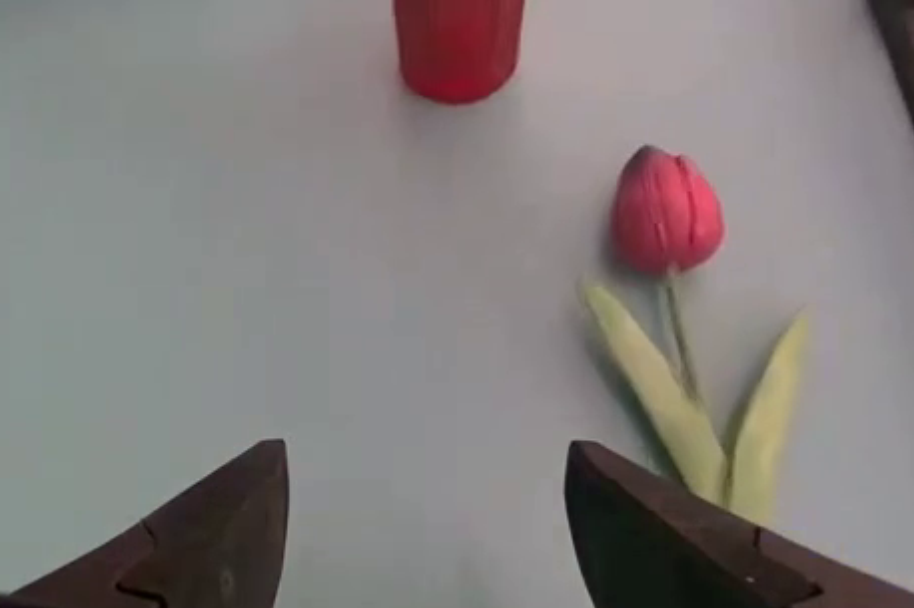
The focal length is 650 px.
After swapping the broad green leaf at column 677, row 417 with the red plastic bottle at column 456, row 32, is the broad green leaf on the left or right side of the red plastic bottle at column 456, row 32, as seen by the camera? left
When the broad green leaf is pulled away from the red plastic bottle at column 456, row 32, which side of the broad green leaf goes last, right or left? left
